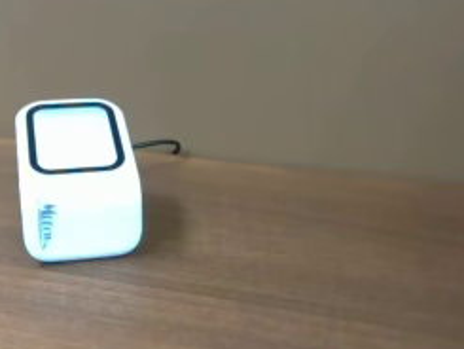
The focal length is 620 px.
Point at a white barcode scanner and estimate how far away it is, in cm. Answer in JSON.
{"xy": [78, 173], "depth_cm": 46.5}
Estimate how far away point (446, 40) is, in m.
0.560
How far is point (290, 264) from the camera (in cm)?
47.4
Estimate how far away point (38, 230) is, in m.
0.455
